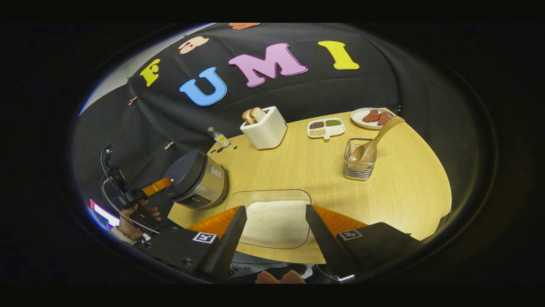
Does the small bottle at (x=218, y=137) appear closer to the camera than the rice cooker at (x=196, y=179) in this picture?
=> No
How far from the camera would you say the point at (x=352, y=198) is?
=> About 267 mm
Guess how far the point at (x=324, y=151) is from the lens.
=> About 429 mm
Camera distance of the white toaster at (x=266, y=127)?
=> About 483 mm
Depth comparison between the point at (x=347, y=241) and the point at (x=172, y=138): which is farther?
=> The point at (x=172, y=138)
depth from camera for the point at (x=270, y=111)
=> About 519 mm
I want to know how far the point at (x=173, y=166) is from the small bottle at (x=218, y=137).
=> About 370 mm
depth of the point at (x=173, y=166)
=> About 422 mm
